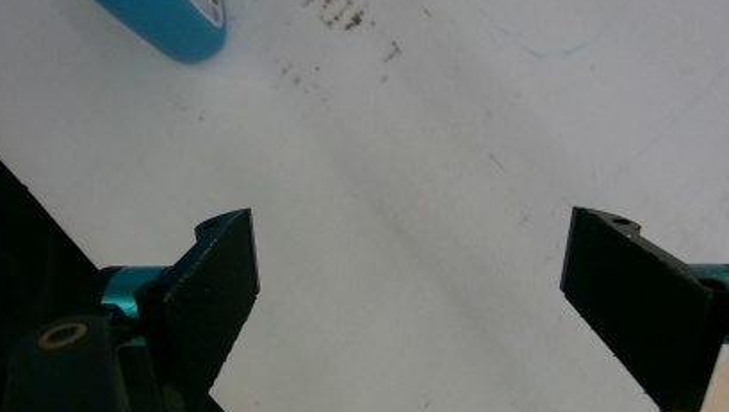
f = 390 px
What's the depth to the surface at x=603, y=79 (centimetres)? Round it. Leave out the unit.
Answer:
24
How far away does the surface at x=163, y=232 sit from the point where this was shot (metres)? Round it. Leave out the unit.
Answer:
0.26
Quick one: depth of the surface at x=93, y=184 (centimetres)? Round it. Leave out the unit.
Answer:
26
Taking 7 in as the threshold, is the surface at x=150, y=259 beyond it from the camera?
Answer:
Yes
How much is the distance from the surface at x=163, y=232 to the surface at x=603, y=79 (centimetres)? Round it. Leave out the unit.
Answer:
30
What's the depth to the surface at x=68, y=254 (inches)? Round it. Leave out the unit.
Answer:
12
